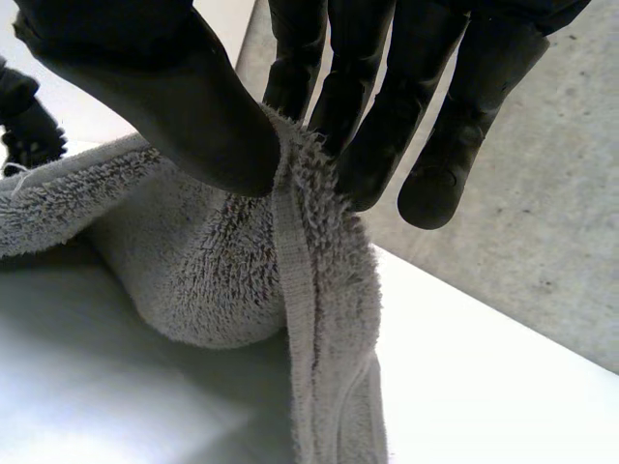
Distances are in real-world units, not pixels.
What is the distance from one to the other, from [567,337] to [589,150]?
0.946ft

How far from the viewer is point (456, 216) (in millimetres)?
670

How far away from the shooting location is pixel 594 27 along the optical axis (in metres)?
0.550

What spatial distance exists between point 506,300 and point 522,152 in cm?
24.4

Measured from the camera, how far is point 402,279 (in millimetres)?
608

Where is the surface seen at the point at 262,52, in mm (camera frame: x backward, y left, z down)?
(-891, 102, -414)

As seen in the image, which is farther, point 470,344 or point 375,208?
point 375,208

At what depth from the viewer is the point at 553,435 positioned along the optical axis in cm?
33.2

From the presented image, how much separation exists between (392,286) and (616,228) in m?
0.336

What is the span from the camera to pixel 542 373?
45.7cm

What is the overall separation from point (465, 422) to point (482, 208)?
0.428m

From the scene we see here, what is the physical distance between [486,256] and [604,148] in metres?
0.230

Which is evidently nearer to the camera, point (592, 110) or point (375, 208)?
point (592, 110)

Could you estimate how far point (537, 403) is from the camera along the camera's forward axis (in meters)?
0.379

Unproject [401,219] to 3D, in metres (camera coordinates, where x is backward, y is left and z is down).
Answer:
(-0.725, -0.182, -0.017)

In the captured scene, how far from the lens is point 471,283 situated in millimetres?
660

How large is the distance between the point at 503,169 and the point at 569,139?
0.322ft

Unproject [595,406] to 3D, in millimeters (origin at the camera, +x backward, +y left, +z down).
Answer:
(-422, -323, 199)

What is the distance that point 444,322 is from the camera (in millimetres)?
501

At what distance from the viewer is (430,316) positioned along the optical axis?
0.500 m
